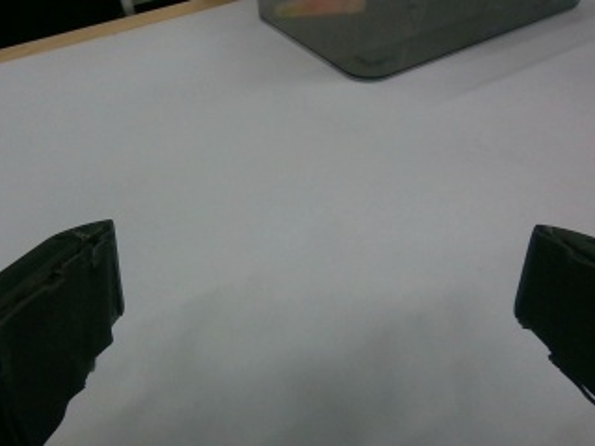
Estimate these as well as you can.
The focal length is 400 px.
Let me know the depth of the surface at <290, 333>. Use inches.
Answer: around 5.9 inches
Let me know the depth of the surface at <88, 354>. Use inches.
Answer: around 2.9 inches
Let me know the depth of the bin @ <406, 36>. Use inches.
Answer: around 11.8 inches
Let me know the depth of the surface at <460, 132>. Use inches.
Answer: around 9.0 inches
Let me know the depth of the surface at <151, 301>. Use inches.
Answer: around 6.3 inches
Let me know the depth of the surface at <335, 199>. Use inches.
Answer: around 7.7 inches
